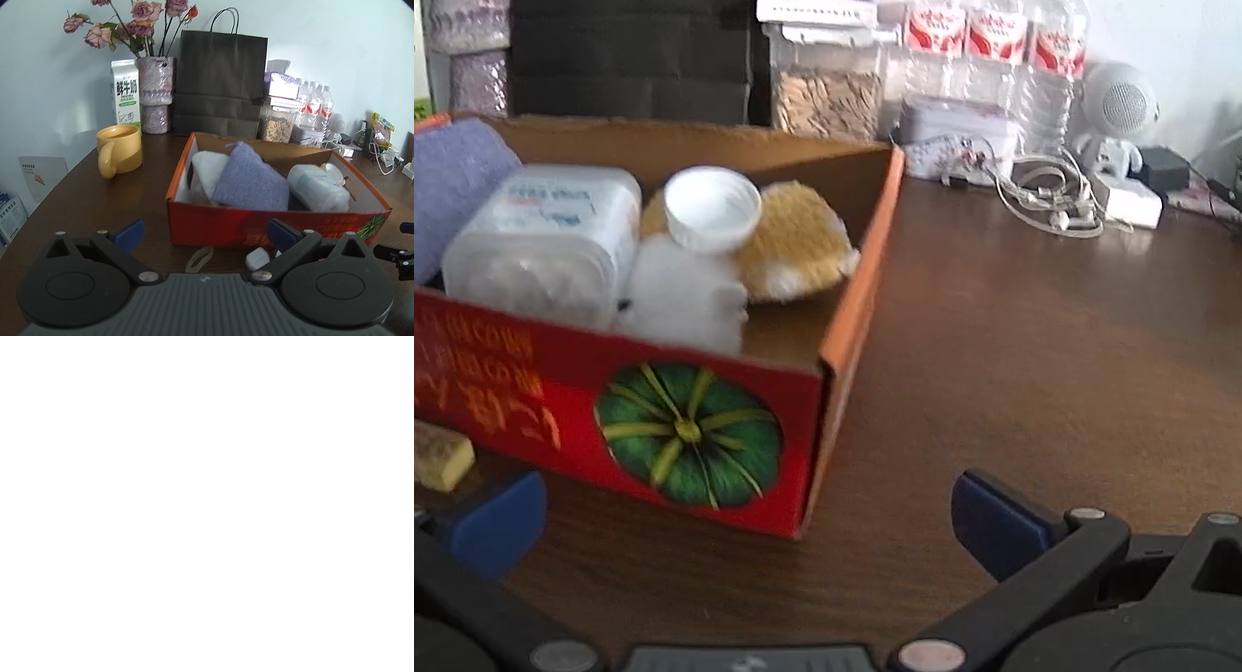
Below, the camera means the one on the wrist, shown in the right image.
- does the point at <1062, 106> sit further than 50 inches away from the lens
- No
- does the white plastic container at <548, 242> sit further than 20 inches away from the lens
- No
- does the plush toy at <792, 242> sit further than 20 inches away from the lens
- No
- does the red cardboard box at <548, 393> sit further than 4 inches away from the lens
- Yes
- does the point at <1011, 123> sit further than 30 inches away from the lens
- No
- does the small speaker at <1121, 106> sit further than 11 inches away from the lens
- Yes
